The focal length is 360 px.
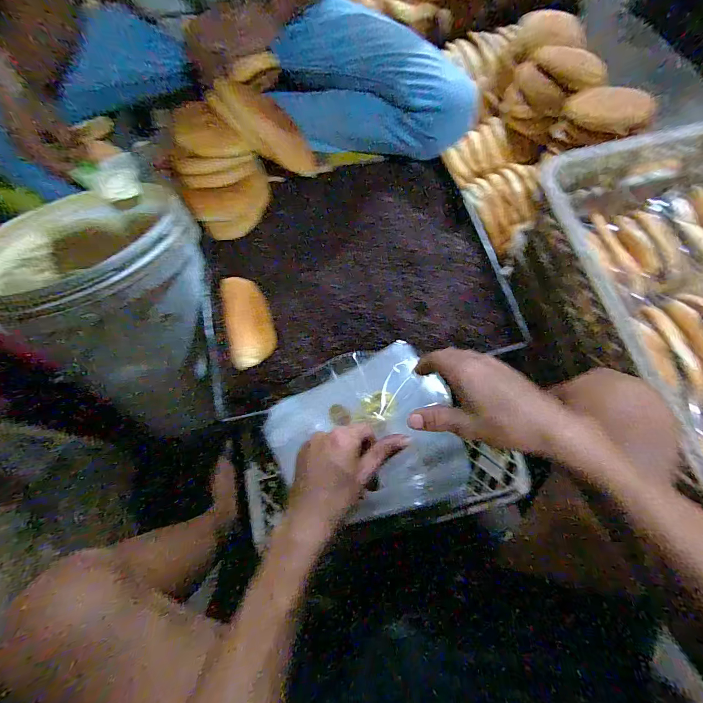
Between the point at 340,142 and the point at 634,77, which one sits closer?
the point at 340,142

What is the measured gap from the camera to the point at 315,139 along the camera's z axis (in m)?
0.646

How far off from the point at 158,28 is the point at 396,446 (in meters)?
0.787

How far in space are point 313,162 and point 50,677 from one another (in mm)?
719

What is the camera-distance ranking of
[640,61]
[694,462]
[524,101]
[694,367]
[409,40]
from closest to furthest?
[694,462] → [694,367] → [409,40] → [524,101] → [640,61]

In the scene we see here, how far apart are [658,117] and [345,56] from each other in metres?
1.300

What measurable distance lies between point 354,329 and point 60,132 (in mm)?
588

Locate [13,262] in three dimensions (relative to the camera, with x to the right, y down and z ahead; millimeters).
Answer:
(-479, -125, 539)

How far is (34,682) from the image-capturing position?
303mm

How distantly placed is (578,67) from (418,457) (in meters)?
0.889

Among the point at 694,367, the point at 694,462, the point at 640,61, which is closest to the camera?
the point at 694,462

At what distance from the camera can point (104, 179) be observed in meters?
0.476

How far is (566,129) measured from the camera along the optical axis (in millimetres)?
786

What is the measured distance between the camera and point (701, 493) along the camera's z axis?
1.062 feet

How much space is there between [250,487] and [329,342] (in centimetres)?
24.6

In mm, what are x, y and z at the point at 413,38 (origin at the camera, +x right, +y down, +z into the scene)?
(97, -488, 561)

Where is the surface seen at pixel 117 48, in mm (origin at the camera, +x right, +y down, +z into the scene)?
(-389, -503, 623)

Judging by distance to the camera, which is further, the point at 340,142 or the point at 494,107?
the point at 494,107

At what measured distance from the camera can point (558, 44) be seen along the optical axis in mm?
785

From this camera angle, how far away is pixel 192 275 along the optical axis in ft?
1.898

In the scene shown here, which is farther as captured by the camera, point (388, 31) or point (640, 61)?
point (640, 61)

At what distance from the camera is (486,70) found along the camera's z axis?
999mm

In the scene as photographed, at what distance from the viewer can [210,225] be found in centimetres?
61.2
